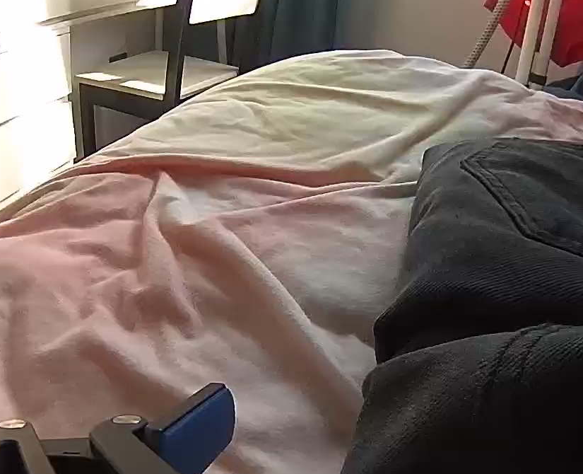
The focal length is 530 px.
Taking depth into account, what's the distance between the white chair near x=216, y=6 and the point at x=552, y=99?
0.968 m
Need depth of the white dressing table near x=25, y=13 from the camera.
0.971 m
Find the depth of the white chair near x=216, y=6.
1.239 m
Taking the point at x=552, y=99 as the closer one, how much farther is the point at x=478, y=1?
1.005 m
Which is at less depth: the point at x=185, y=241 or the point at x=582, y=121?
the point at x=185, y=241
